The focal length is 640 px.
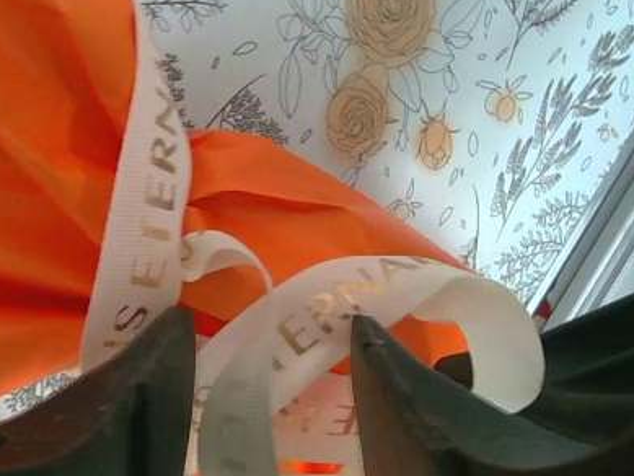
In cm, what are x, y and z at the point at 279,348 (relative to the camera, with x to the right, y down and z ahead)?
(-0.8, 2.4, 14.0)

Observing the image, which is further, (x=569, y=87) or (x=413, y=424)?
(x=569, y=87)

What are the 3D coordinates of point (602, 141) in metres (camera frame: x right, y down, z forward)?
(0.133, -0.045, 0.309)

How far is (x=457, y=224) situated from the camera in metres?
0.28

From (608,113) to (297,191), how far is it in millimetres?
202

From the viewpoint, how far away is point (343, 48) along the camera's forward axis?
22.5cm

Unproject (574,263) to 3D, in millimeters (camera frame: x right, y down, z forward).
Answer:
(126, 13, 323)

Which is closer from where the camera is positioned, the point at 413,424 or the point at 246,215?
the point at 413,424

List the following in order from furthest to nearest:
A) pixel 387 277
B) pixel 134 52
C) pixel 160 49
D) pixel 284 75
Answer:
pixel 284 75
pixel 160 49
pixel 387 277
pixel 134 52

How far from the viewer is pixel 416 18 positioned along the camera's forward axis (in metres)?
0.24

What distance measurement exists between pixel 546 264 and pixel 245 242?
0.20 metres

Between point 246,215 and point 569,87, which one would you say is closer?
point 246,215

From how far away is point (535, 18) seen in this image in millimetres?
268

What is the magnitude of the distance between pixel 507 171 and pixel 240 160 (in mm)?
154

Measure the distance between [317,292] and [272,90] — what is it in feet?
0.31

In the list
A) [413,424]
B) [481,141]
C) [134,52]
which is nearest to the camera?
[413,424]

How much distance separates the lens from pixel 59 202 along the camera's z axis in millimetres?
130

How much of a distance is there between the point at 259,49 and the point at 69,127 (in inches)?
3.76

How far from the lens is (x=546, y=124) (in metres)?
0.29

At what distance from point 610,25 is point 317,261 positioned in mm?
206

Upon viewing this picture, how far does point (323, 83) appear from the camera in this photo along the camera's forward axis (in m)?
0.22

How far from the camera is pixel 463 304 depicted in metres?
0.16

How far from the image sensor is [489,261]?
291 millimetres
